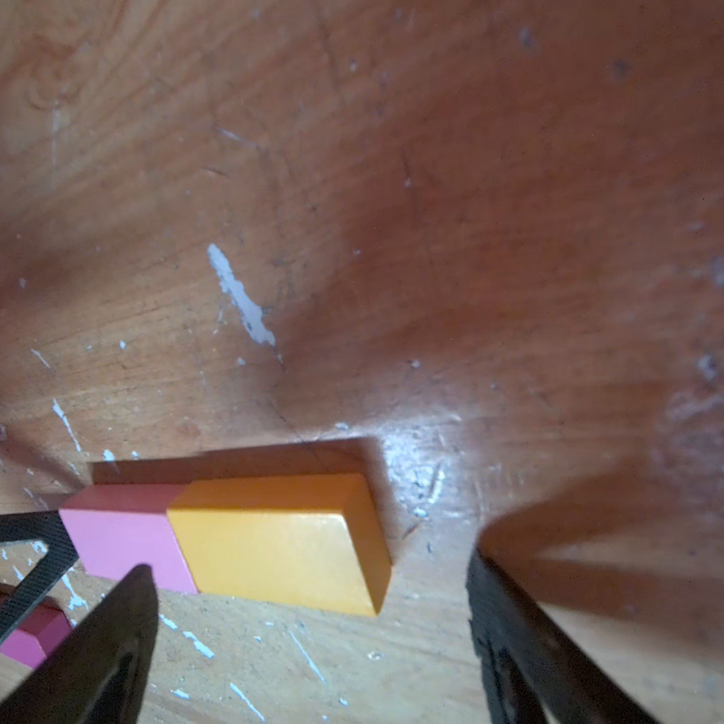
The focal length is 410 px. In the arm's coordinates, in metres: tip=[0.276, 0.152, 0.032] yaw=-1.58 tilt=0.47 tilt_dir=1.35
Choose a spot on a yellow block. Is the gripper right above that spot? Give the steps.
Yellow block: at (279, 539)
Spot straight below the gripper: (326, 571)
Error right in the image ≈ -0.013 m
Error up in the image ≈ 0.004 m
Image right, in the arm's axes = (cos(yaw), sin(yaw)) = (cos(-1.58), sin(-1.58)) = (-0.009, -1.000)
Image up, in the arm's axes = (-sin(yaw), cos(yaw)) = (1.000, -0.009)
Move = error right × image right + error up × image up = -0.013 × (-0.009, -1.000) + 0.004 × (1.000, -0.009) = (0.004, 0.013) m
New position = tip + move = (0.276, 0.152) + (0.004, 0.013) = (0.280, 0.165) m
Length of the move = √(0.004² + 0.013²) = 0.014 m
Lined up (within 0.02 m)? 0.014 < 0.02, so yes
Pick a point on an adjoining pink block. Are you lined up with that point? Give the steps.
Adjoining pink block: at (114, 519)
Spot straight below the gripper: (326, 571)
Error right in the image ≈ -0.076 m
Error up in the image ≈ -0.014 m, ignoring height (the point only appears above the landing spot because of the viewpoint)
Image right, in the arm's axes = (cos(yaw), sin(yaw)) = (cos(-1.58), sin(-1.58)) = (-0.009, -1.000)
Image up, in the arm's axes = (-sin(yaw), cos(yaw)) = (1.000, -0.009)
Move = error right × image right + error up × image up = -0.076 × (-0.009, -1.000) + (-0.014) × (1.000, -0.009) = (-0.013, 0.076) m
New position = tip + move = (0.276, 0.152) + (-0.013, 0.076) = (0.263, 0.228) m
Length of the move = √((-0.013)² + 0.076²) = 0.077 m
Lined up (within 0.02 m)? 0.077 ≥ 0.02, so no
